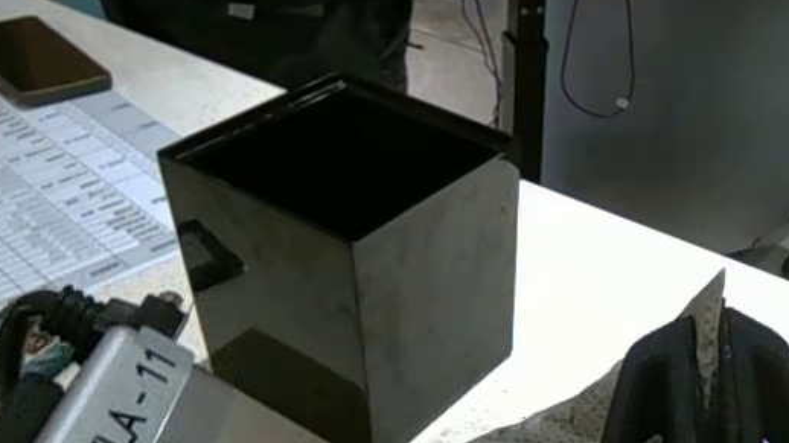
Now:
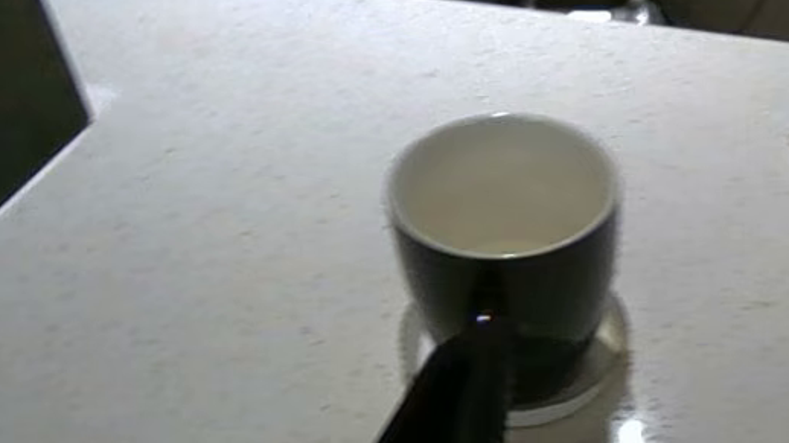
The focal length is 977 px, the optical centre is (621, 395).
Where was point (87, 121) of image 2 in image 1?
[506, 355]
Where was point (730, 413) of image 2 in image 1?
out of view
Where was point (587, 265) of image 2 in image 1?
out of view
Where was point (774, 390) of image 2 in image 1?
out of view
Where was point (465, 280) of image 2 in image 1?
out of view
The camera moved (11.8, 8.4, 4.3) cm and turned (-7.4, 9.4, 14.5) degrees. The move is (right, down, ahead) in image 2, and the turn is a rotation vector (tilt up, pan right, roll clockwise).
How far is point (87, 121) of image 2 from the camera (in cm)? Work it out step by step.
Match in image 1: (506, 355)
Lens distortion: small
With the camera's turn undone = (506, 355) rotated by (7.4, -9.4, -14.5) degrees = (315, 277)
Parallax in x = 315 - 87 = 228 px
Pixels from centre = 315 - 621 = -306 px
Depth = (focal length * move right - pixels from centre * move ahead) / parallax = (977 * 11.8 - (-306) * 4.3) / 228 = (11528.6 - (-1315.8)) / 228 = 12844.4 / 228 = 56.3 cm
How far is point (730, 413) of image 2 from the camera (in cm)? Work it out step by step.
Match in image 1: out of view, so can't triangulate
Depth by eye: about 42.3 cm
